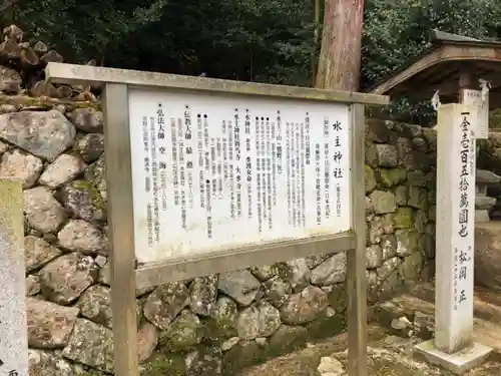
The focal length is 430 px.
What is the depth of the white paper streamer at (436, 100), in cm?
446.9
